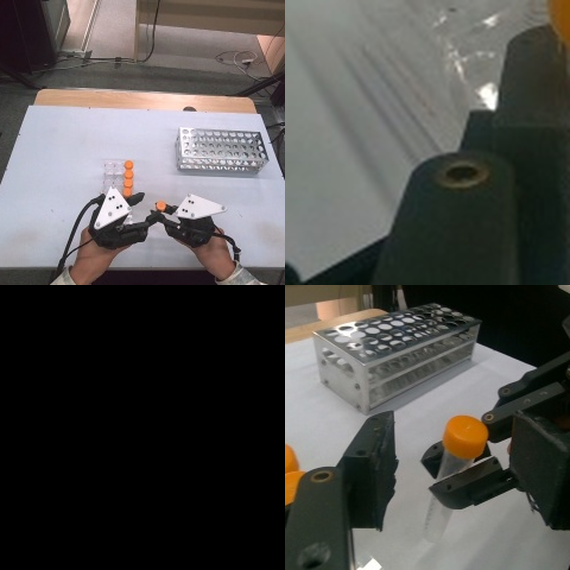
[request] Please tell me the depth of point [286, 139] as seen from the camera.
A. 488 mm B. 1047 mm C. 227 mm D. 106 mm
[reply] C. 227 mm
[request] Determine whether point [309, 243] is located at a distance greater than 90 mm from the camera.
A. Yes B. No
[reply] A. Yes
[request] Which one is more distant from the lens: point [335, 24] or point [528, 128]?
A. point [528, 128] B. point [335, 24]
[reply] B. point [335, 24]
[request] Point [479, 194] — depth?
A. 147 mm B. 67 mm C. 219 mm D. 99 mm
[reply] B. 67 mm
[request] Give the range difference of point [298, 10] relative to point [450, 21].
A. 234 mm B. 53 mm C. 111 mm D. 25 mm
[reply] C. 111 mm
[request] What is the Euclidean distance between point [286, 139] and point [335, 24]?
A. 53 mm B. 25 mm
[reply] A. 53 mm
